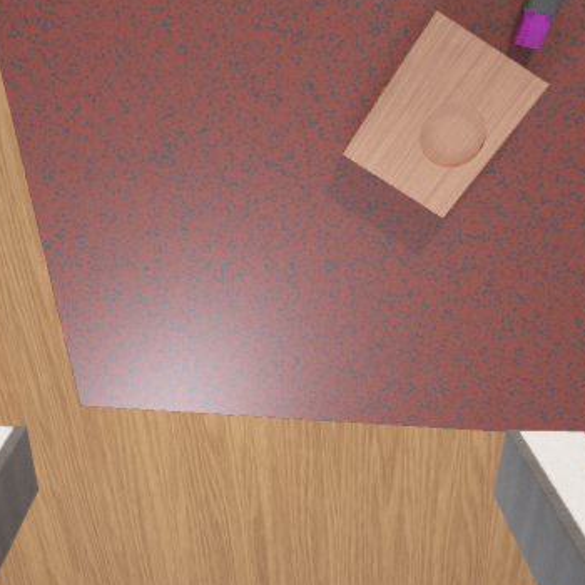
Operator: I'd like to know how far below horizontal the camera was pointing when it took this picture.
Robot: 63 degrees
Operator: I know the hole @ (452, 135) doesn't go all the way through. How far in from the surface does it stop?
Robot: 0.5 centimetres
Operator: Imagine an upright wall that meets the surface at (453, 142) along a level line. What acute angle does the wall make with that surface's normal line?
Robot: 0 degrees
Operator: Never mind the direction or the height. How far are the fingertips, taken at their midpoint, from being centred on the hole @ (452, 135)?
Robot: 5.2 centimetres
